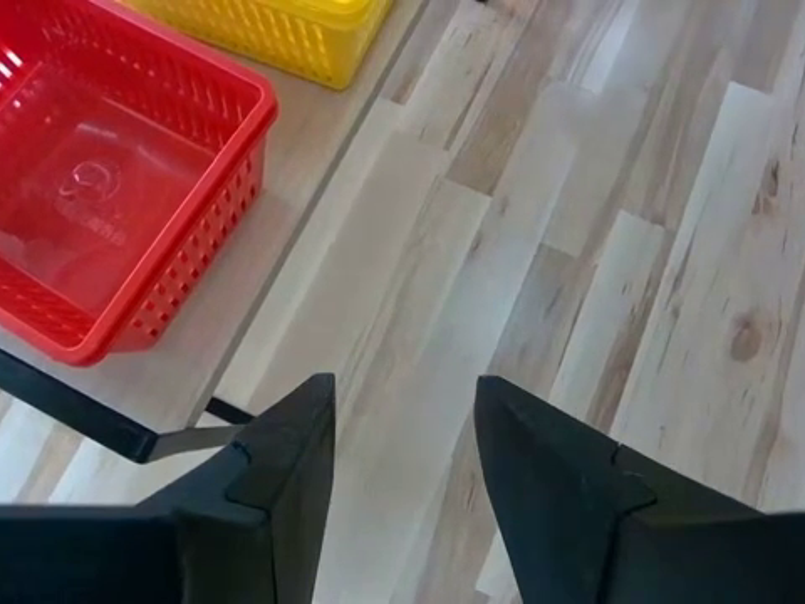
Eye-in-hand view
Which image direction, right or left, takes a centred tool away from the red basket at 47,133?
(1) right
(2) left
1
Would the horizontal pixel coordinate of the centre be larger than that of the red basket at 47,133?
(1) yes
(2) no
1
